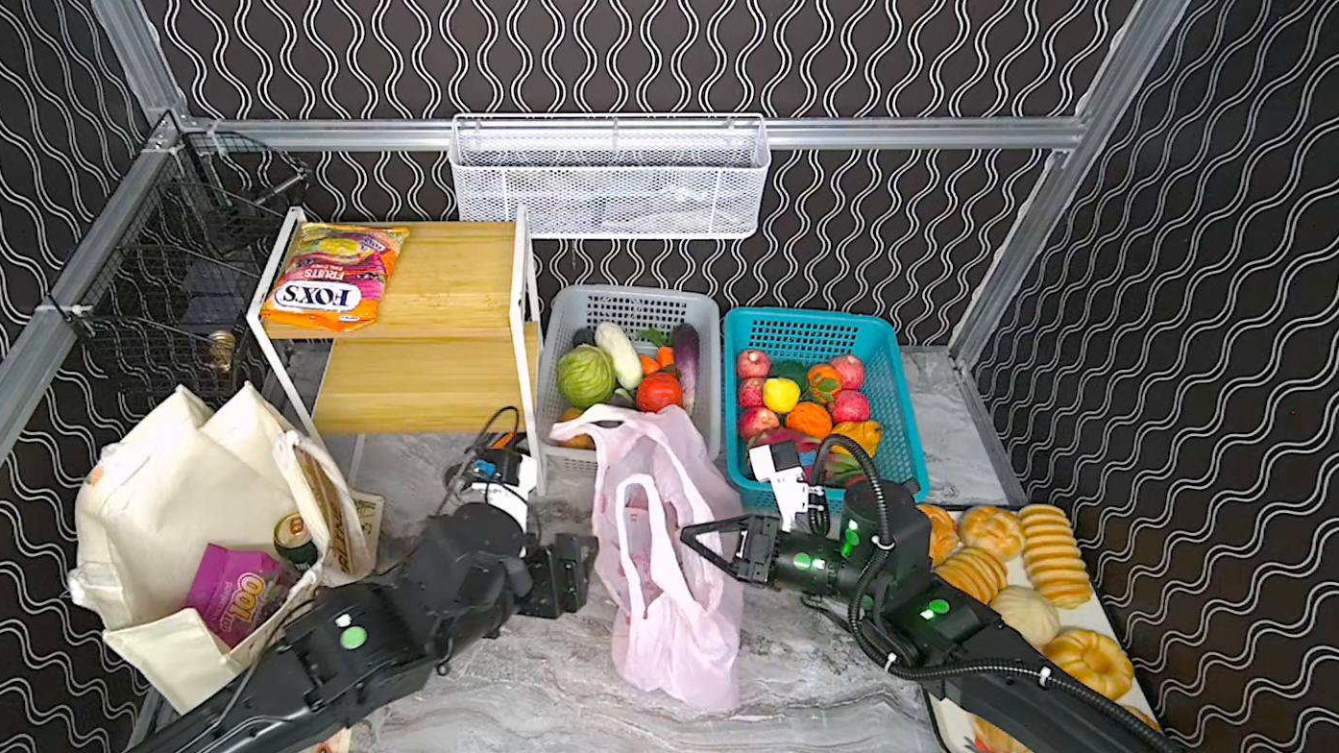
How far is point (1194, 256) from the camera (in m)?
0.784
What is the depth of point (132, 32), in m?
0.837
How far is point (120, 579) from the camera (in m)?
0.682
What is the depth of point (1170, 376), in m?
0.807
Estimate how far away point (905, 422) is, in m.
1.005
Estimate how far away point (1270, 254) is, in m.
0.687
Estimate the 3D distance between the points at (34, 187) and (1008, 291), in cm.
128.8
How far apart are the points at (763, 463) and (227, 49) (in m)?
0.818
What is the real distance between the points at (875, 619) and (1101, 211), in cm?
70.4
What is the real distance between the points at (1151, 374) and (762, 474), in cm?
51.6
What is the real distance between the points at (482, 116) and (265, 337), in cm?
41.9
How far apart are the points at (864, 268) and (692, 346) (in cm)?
30.4
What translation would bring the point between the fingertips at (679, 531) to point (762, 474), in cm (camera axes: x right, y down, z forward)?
7.9, -6.0, -2.5
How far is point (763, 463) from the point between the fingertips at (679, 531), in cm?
11.0
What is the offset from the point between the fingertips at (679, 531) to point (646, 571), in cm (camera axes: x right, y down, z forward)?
-4.4, 1.8, -11.3
